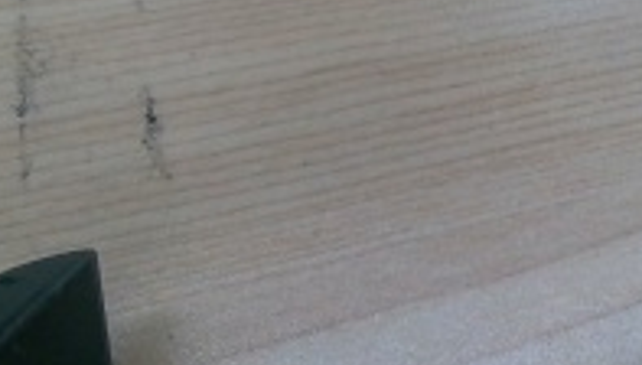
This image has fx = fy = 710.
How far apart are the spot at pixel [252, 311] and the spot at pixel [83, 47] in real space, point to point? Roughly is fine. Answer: 0.06 m.
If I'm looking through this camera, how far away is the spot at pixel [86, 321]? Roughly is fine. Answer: 0.08 m.
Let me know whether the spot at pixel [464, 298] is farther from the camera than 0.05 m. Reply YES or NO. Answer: YES.
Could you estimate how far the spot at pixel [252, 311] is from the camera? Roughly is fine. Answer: 0.11 m.
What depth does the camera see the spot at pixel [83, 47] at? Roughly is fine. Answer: 0.13 m.
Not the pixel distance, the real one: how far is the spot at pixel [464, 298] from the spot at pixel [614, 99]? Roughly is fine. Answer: 0.04 m.
